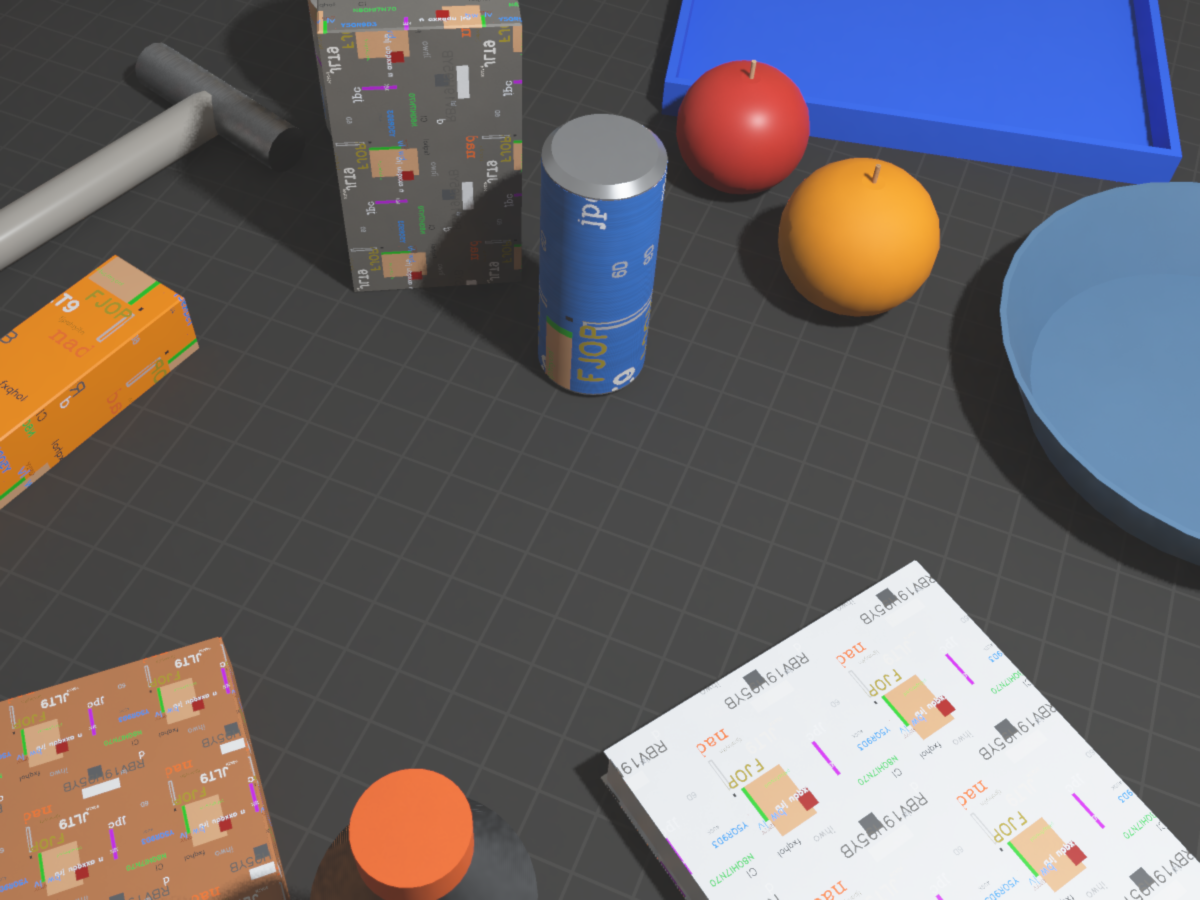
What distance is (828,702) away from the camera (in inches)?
20.42

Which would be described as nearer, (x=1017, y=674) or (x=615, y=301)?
(x=1017, y=674)

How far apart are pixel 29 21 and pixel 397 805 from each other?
2.152ft

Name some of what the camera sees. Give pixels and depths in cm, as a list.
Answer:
- hammer (150,149): 70.0 cm
- box (426,138): 60.0 cm

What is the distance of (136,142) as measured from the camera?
697mm

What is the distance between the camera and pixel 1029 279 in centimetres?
65.9

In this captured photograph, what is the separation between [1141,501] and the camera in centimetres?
61.3

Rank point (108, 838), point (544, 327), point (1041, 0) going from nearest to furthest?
point (108, 838), point (544, 327), point (1041, 0)

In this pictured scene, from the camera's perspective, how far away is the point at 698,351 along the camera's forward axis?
0.661 m

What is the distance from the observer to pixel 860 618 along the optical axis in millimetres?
542

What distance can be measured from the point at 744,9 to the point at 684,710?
50.2 centimetres

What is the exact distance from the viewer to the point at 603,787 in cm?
52.0

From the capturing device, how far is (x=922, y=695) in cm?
52.2

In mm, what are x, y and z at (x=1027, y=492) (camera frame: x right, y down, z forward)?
(202, 20, 618)

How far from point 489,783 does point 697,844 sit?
0.089 m

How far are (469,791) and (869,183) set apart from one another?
13.40 inches

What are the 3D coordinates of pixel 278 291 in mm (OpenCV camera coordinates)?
(-165, -81, 672)

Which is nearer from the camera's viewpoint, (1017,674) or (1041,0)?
(1017,674)
